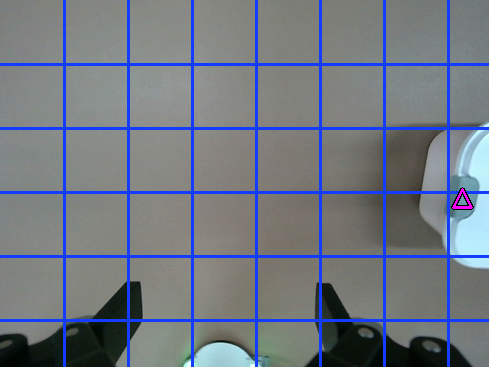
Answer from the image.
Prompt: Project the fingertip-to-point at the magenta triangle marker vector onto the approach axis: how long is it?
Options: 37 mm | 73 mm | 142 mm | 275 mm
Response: 275 mm

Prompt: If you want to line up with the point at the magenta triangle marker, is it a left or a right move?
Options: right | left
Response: right

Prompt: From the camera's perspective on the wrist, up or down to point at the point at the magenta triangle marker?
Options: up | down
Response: up

